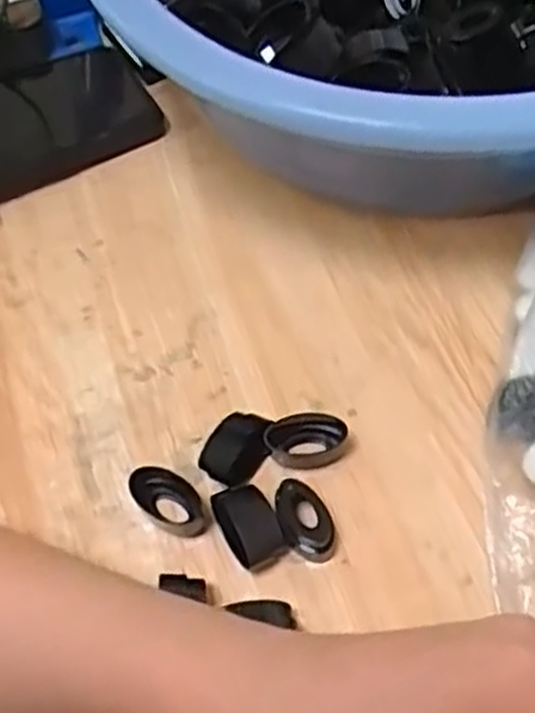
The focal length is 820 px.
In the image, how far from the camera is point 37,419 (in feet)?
1.218

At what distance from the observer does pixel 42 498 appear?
350 mm

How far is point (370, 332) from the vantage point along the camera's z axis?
0.386 meters

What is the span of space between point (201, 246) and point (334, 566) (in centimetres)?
18.2

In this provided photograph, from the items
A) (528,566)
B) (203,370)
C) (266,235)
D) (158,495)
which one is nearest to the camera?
(528,566)

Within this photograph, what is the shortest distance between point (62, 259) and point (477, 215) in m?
0.214

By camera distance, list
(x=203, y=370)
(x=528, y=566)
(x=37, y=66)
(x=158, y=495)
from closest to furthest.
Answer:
(x=528, y=566) < (x=158, y=495) < (x=203, y=370) < (x=37, y=66)

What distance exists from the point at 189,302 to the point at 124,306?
3.2 cm

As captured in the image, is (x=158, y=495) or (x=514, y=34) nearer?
(x=158, y=495)

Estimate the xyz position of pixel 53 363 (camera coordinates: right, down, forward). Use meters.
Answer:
(-0.100, 0.004, 0.390)

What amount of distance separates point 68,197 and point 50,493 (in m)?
0.180

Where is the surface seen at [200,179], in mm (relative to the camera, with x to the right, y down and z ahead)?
(-36, -97, 456)

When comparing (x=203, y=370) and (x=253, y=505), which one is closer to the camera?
(x=253, y=505)

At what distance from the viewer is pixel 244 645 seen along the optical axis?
0.214 metres

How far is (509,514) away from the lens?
320 millimetres

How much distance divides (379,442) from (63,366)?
15.1cm

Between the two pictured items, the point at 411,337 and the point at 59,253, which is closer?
the point at 411,337

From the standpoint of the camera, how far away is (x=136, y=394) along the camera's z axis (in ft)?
1.240

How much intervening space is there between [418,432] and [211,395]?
0.095 meters

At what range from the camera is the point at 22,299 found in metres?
0.412

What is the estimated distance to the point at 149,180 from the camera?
463 mm

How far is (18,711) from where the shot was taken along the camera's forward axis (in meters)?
0.245

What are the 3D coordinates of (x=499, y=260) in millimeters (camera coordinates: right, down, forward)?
(120, -49, 417)
